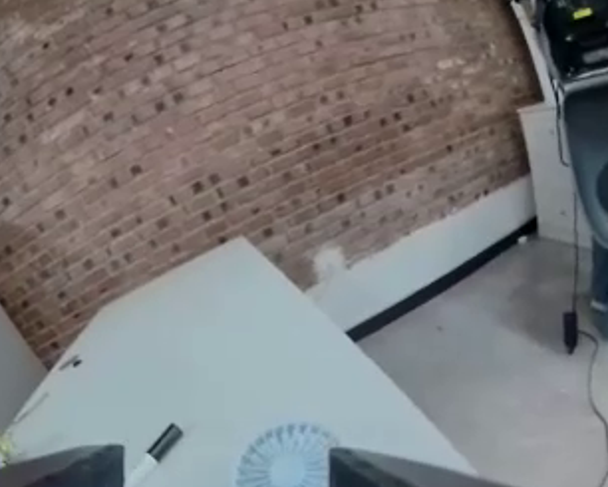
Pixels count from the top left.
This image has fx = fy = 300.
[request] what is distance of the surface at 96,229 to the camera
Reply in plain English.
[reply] The surface at 96,229 sits about 102.9 centimetres away.
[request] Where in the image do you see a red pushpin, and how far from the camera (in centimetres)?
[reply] I don't see a red pushpin.
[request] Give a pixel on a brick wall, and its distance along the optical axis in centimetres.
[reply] 183,84, 109.0 centimetres
